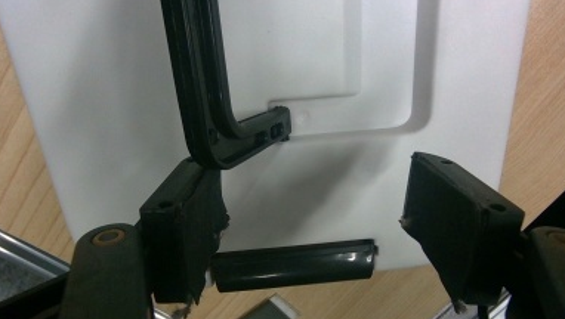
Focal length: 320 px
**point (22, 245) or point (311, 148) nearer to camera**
Point (311, 148).

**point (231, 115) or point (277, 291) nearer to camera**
Point (231, 115).

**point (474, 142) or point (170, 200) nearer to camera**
Point (170, 200).

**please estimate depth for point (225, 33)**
11.2 cm.

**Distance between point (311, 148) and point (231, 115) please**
5.1 cm.

